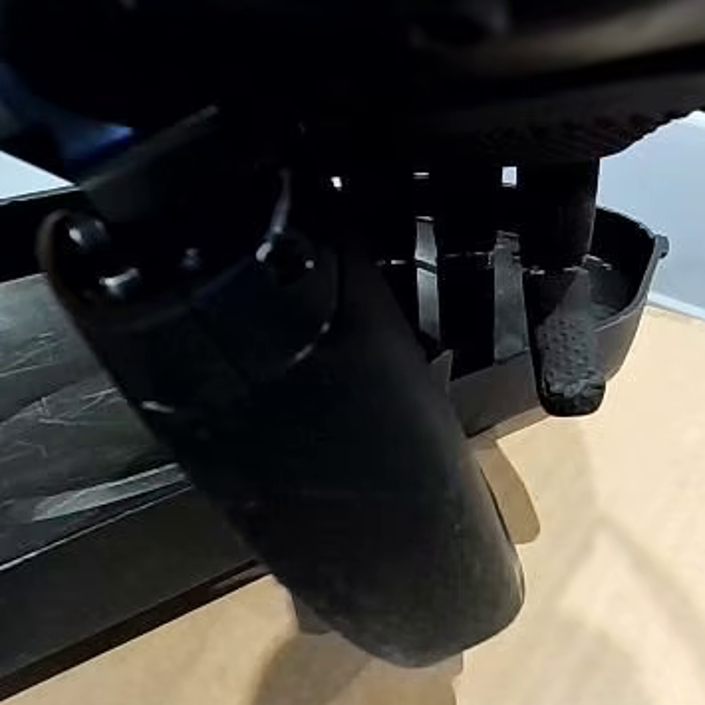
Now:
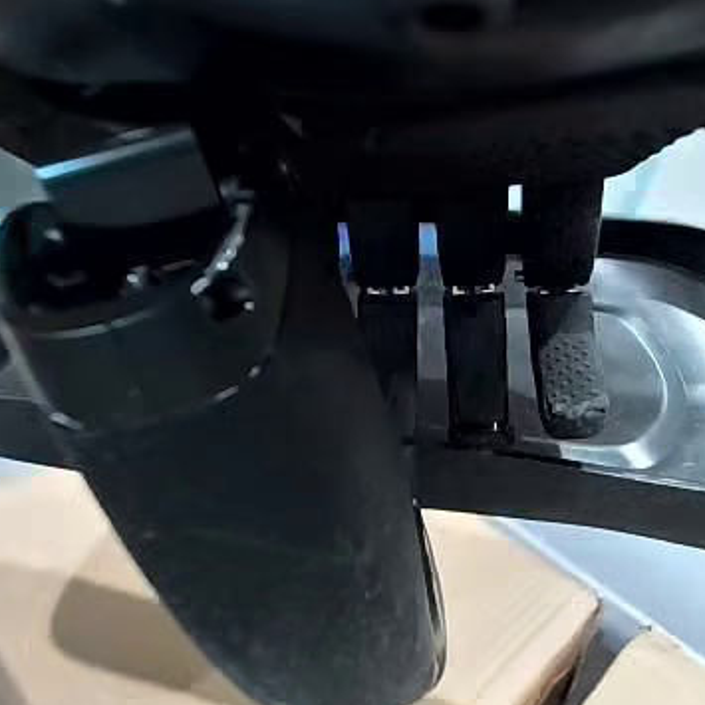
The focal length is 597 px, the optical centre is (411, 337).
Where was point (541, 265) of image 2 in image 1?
moved
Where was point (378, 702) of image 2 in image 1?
on the gripper
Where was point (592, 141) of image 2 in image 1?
on the gripper
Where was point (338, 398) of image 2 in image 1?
on the gripper
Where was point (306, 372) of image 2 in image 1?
on the gripper
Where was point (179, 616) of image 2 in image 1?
on the gripper
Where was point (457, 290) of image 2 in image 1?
moved
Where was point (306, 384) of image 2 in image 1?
on the gripper
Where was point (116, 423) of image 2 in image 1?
on the gripper
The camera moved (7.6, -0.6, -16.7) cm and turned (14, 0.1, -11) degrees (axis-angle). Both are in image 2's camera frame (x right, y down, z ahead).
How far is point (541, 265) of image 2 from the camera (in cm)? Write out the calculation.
Match in image 1: it moved, so can't triangulate
Depth by eye ≈ 12.7 cm
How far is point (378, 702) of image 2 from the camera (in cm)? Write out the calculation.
Match in image 1: it moves with the camera, so can't triangulate
Depth by eye ≈ 9.6 cm
